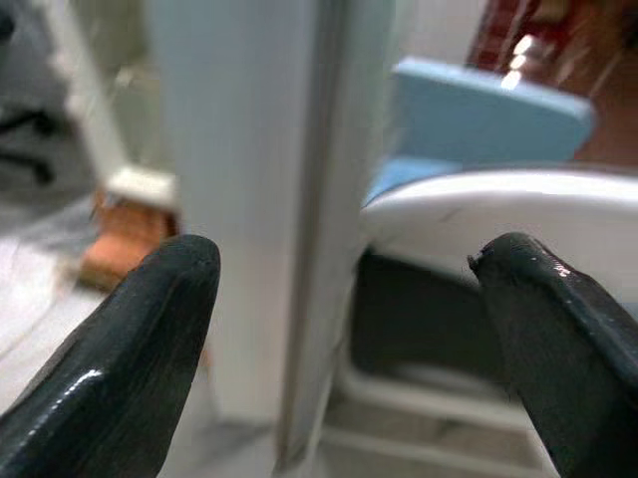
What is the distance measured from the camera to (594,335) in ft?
0.205

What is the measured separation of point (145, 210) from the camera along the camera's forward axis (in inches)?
35.76

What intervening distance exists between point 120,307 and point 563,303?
0.074 meters

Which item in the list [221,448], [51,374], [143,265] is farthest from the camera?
[221,448]

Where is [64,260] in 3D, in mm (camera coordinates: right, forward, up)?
(-670, 1057, -65)

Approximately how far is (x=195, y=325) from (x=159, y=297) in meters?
0.016

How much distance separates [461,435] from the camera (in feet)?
2.777

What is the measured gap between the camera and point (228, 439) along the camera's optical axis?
2.734 feet

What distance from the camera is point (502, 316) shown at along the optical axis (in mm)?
88

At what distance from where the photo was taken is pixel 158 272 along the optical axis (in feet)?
0.241

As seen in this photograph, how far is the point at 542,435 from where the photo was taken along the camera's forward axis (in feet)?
0.242

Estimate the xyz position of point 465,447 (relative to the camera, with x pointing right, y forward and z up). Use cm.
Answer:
(30.5, 83.0, -44.0)

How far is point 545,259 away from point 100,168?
95.5cm

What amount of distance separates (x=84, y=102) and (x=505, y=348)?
0.910 m

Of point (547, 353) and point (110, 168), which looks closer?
point (547, 353)

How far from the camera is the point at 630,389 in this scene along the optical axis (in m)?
0.056

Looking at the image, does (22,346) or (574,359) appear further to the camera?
(22,346)

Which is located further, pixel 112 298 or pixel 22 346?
pixel 22 346

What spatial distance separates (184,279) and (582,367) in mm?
70

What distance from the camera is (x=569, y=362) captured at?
0.068 metres

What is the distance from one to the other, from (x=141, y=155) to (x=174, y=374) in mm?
945

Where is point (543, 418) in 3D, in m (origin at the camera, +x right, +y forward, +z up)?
(0.042, 0.074, -0.034)

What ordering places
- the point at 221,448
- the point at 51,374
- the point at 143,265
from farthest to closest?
the point at 221,448 > the point at 143,265 > the point at 51,374
